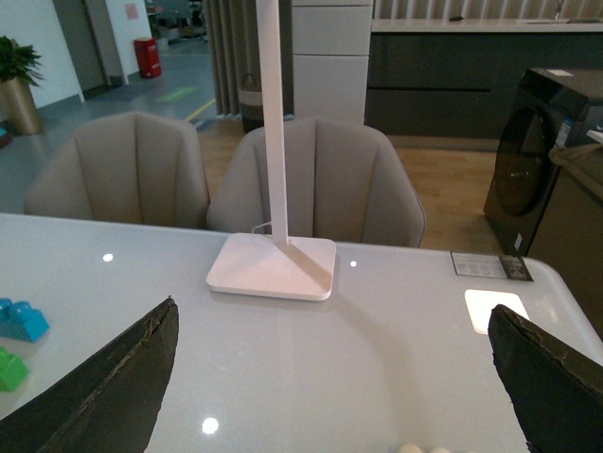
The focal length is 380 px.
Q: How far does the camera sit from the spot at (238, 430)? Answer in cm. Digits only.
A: 45.5
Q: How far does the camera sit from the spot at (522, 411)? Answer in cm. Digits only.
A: 8.6
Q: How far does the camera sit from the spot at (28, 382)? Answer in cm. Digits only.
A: 49.1
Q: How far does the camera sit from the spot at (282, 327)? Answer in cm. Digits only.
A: 59.6
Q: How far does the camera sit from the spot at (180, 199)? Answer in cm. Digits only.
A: 99.2
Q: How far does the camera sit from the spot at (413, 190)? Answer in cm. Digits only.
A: 88.5
